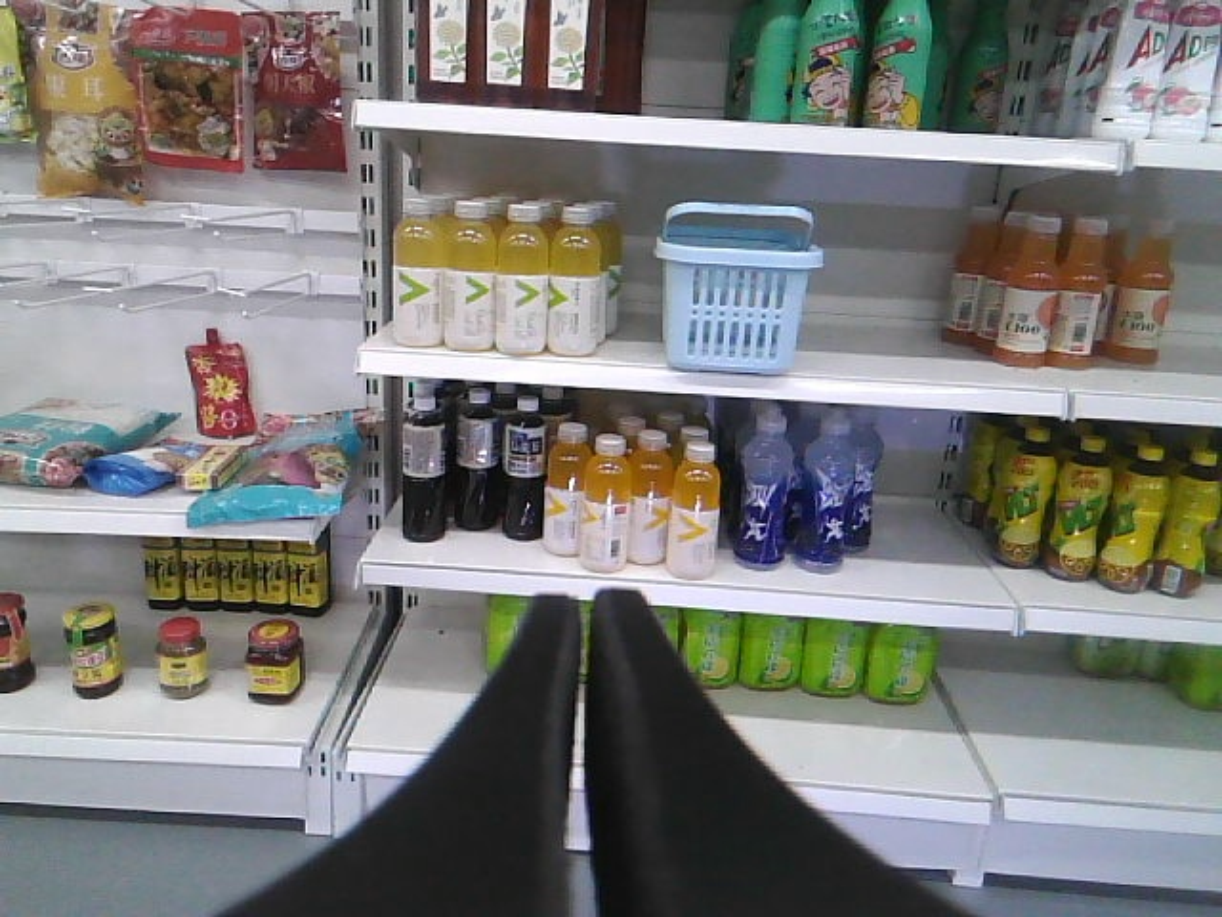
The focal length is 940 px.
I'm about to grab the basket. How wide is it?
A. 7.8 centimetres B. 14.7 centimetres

B

